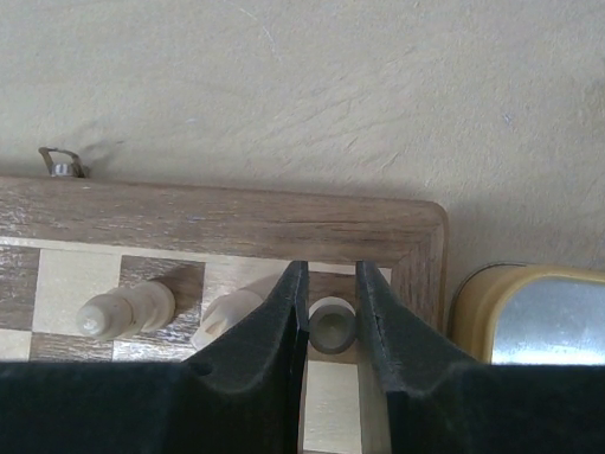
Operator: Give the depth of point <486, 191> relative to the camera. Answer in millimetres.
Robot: 194 millimetres
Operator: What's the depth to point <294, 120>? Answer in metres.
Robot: 0.206 metres
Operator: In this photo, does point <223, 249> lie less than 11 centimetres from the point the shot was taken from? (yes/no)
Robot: no
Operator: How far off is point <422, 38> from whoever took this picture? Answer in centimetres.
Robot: 20.0 centimetres
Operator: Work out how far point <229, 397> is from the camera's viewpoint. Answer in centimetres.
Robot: 4.5 centimetres
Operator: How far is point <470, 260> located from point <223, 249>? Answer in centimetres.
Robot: 9.3 centimetres
